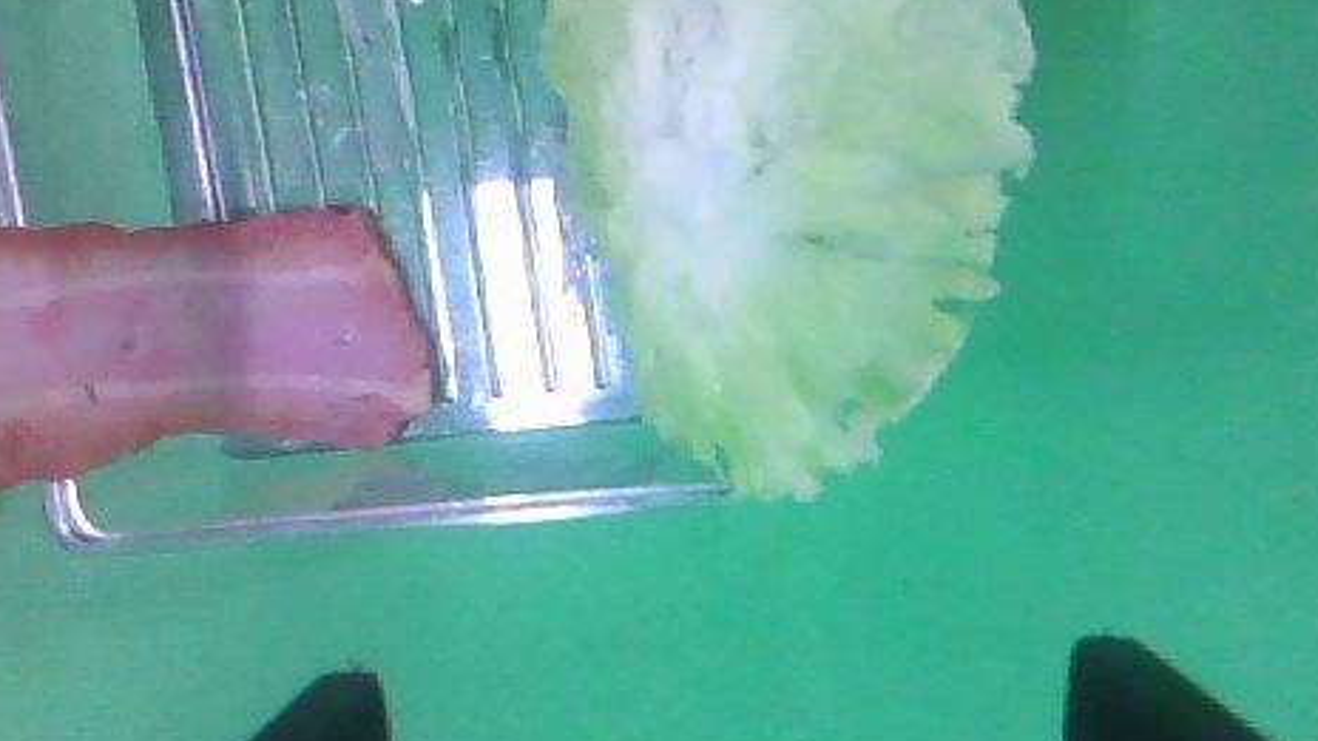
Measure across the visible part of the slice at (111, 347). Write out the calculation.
Real size ≈ 4.3 cm
Endpoints: (106, 228), (116, 458)
Size in the image = √((116 − 106)² + (458 − 228)²) = 230 px
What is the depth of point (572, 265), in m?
0.284
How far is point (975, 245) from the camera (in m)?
0.207
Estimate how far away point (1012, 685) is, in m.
0.289
